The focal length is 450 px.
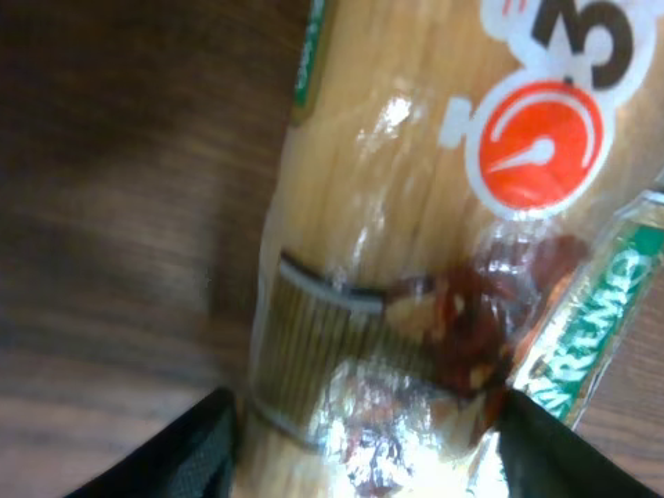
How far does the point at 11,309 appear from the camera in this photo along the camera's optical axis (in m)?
0.085

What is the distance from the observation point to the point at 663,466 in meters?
0.198

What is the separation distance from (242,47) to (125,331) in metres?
0.059

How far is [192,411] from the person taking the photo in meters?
0.082

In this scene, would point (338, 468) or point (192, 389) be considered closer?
point (338, 468)

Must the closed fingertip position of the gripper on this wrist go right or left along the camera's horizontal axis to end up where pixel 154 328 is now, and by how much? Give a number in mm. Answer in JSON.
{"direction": "left", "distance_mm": 43}

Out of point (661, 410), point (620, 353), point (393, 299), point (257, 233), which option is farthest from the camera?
point (661, 410)

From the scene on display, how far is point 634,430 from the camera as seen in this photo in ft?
0.578

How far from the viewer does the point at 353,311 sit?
0.071 m

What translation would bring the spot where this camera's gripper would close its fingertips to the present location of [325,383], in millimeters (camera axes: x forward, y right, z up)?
(-20, -8, 12)

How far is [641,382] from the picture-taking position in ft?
0.536

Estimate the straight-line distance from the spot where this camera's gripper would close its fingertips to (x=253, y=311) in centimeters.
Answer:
3.2

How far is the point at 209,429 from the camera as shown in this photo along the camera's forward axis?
0.080m

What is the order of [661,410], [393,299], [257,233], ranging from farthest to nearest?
[661,410]
[257,233]
[393,299]

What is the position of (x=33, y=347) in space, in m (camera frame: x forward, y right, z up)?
(0.089, -0.056, -0.019)

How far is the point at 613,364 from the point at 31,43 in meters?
0.181

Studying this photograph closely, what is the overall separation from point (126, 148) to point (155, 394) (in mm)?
53

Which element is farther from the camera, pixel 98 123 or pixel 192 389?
pixel 192 389

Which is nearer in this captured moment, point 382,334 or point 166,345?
point 382,334

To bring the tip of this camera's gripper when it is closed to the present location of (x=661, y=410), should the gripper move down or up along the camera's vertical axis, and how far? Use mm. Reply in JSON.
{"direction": "down", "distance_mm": 33}

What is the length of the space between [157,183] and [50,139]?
0.017 meters

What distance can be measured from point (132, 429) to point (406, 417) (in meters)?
0.063

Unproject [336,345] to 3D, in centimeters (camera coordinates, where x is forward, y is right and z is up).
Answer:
(7.3, 0.1, -1.5)

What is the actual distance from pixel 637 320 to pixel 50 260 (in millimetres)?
169

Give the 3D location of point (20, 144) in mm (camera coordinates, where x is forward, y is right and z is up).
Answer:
(75, -50, 17)

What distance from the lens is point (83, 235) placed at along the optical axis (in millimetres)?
84

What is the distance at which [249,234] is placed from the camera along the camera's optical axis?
0.093m
